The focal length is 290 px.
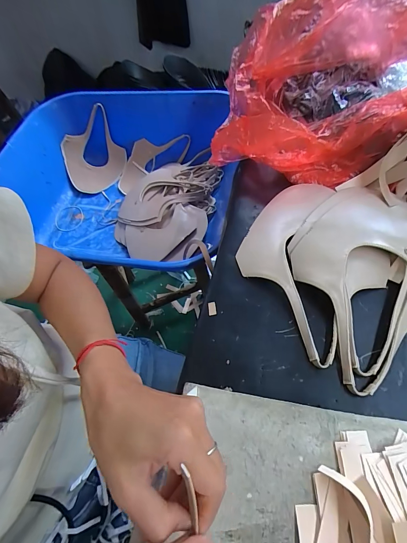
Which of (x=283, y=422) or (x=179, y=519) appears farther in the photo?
(x=283, y=422)

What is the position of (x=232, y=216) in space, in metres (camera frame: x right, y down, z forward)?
(0.044, -0.081, 0.432)

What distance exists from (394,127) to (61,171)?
80.5 centimetres

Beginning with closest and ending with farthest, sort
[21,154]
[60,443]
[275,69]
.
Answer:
[60,443]
[275,69]
[21,154]

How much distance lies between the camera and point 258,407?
0.270 meters

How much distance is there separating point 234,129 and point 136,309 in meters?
0.747

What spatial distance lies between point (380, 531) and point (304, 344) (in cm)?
15.3

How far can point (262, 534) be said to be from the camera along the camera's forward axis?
0.748 feet

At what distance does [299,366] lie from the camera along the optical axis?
30.8 centimetres

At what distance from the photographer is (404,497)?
0.221 metres

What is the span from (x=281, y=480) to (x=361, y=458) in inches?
2.65

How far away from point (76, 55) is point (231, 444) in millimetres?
2069

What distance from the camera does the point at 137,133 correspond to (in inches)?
33.51

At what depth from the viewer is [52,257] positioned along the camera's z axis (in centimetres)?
33.5

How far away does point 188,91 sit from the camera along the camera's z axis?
754mm

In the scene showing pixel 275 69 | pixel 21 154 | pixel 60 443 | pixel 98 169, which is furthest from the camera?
pixel 98 169

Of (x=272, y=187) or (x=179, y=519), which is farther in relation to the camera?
(x=272, y=187)

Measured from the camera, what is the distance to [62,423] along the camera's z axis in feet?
1.076

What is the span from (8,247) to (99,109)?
722 mm

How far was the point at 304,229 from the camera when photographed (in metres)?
0.363

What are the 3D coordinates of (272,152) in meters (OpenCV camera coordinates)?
(0.098, -0.170, 0.415)

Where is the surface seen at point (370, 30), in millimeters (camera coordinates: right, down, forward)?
(255, -367, 441)

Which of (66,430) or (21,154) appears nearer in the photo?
(66,430)
